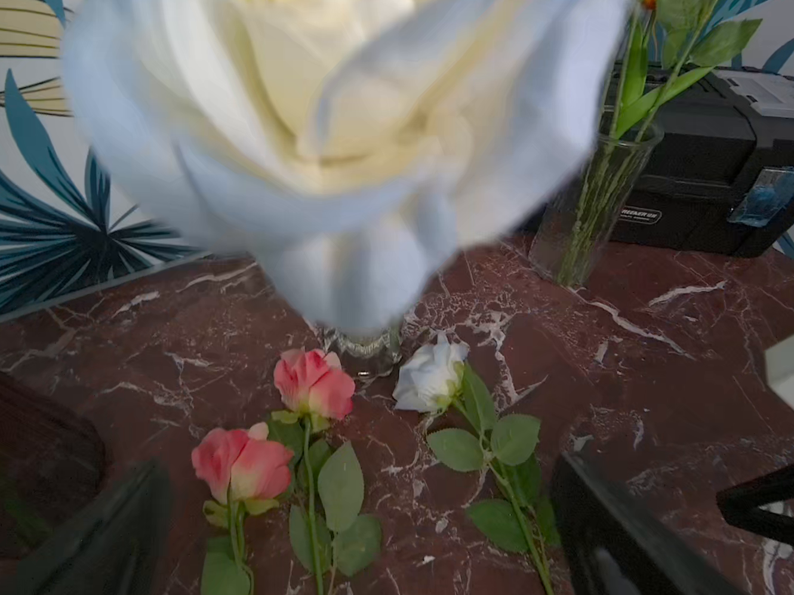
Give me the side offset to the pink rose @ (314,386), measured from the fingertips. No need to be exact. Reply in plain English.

42 mm to the left to line up with the pink rose @ (314,386).

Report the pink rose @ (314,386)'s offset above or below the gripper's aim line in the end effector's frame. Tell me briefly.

You'd move 194 mm down.

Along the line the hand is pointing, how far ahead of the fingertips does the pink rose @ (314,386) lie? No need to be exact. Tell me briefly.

Approx. 218 mm.

